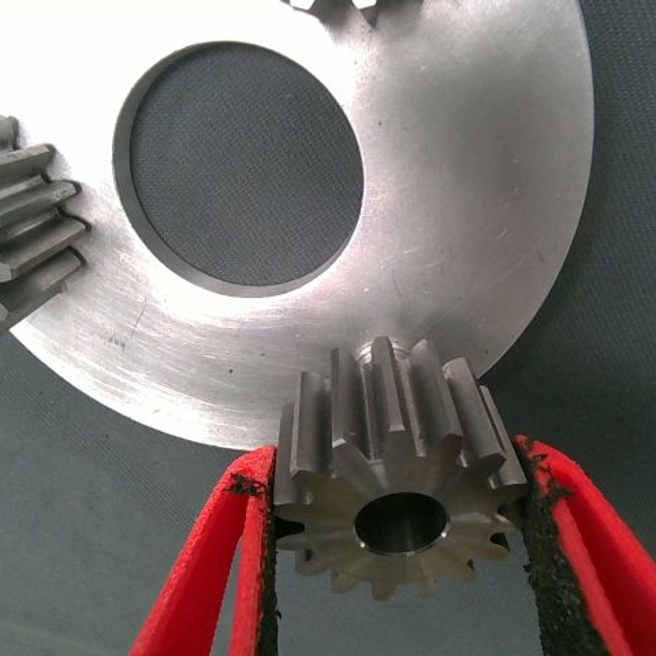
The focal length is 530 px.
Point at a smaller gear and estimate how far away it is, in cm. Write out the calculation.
Position in the image: (398, 506)
Edge pixels: (276, 468), (521, 468)
Size in the image = 521 - 276 = 245 px
Physical size ≈ 3.9 cm
Depth = focal length × physical size / size in the image = 530 × 3.9 / 245 = 8.4 cm
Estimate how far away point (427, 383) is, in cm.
8.8
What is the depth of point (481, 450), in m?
0.080
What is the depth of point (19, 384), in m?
0.141
